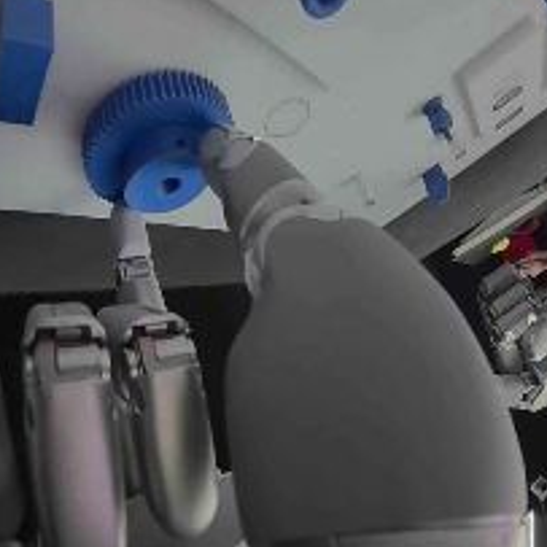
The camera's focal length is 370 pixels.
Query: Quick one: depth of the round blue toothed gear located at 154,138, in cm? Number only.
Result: 11.7
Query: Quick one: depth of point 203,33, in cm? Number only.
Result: 10.4
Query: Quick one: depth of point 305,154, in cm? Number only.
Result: 19.5
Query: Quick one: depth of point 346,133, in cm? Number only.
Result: 19.3
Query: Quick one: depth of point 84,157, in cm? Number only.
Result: 11.6
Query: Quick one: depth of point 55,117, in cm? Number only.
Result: 10.4
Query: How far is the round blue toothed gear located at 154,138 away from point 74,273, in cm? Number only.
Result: 13.3
